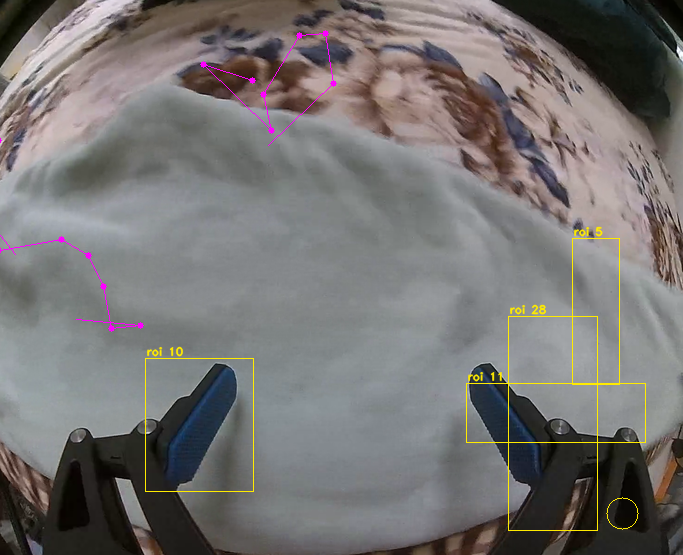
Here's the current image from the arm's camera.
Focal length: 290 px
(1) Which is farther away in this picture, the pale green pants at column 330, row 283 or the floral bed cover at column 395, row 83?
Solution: The floral bed cover.
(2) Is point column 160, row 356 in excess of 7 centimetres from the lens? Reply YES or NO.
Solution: YES.
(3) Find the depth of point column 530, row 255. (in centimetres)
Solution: 16.6 centimetres.
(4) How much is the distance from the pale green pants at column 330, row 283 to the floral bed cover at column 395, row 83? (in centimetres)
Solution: 17.0 centimetres.
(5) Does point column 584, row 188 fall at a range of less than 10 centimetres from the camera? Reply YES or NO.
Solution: NO.
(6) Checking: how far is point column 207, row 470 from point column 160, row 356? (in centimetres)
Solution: 6.1 centimetres.
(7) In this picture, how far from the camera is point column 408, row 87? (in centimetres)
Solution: 18.7 centimetres.
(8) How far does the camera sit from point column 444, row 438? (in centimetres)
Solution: 12.4 centimetres.
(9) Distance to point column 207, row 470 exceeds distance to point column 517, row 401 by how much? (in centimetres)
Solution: 2.9 centimetres.
